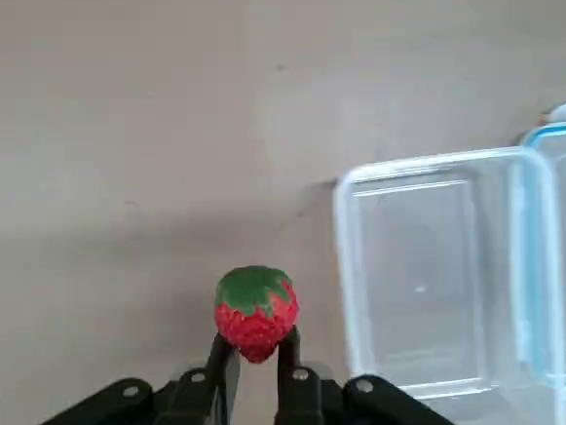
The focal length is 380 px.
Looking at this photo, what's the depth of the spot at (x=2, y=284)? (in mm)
About 302 millimeters.
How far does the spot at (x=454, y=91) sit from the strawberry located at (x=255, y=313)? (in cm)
My estimate is 23.8 centimeters.
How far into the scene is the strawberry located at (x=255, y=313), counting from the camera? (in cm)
Somewhere near 13.3 centimeters.
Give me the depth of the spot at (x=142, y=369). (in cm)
Maybe 30.6 centimeters.
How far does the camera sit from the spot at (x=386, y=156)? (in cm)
28.6 centimeters.
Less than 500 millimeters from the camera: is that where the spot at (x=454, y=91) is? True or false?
true
